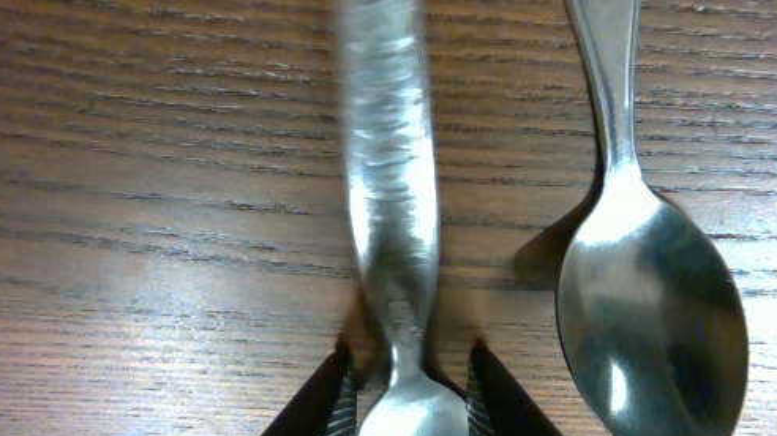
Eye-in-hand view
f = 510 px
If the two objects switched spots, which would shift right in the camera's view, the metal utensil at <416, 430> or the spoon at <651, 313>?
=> The metal utensil
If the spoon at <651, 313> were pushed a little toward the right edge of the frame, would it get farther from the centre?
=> Yes
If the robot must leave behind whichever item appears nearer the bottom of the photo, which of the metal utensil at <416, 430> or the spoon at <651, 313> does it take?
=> The spoon
